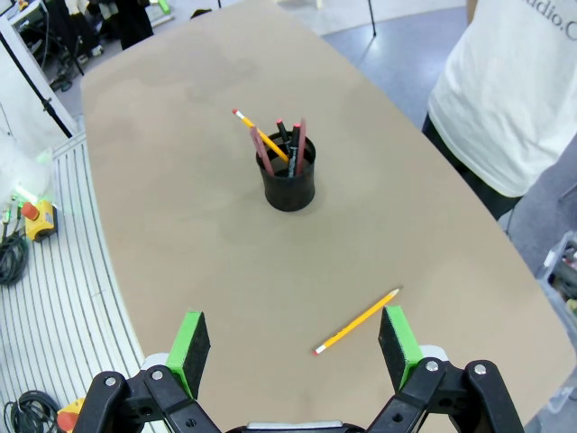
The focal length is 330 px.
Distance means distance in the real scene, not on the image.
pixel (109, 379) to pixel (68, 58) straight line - 3472 millimeters.
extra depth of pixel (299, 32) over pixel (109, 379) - 639 millimeters.
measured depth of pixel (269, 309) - 455 millimeters.
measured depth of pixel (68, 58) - 2349 millimeters.
